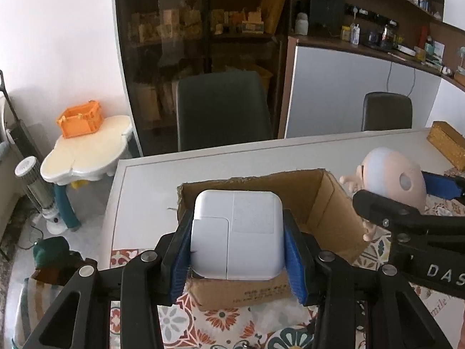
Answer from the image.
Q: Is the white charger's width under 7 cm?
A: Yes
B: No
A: A
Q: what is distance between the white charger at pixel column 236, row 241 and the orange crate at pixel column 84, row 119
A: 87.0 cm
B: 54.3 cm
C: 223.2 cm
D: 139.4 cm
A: D
